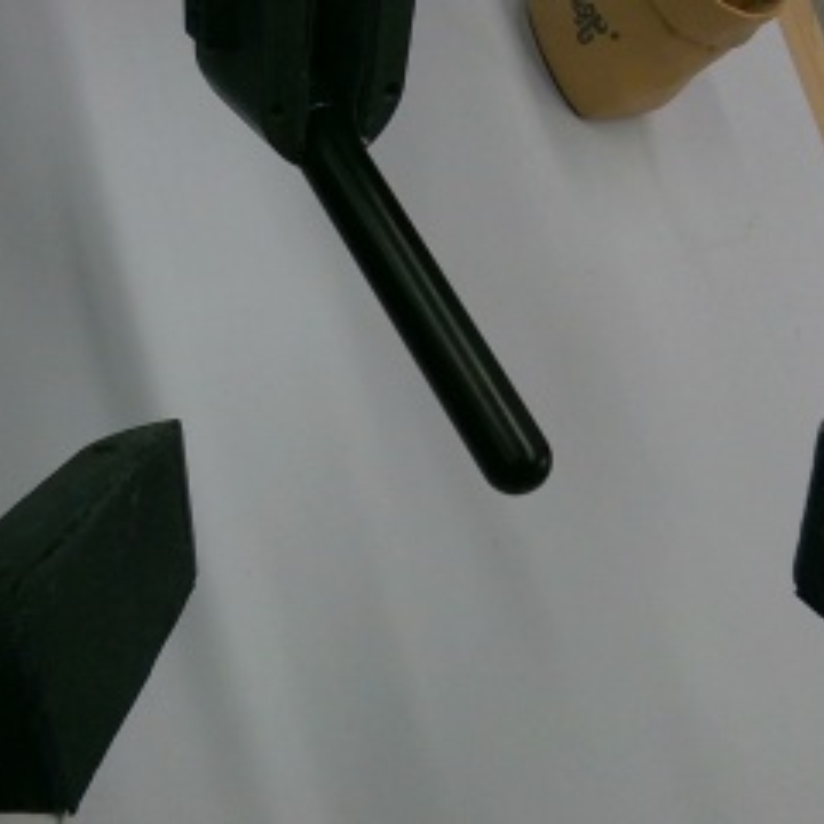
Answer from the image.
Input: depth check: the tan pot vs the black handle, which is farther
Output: tan pot
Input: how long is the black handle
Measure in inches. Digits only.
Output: 2.9
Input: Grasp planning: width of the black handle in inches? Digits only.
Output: 0.4
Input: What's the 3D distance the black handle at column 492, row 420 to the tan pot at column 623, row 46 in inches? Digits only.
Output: 9.6
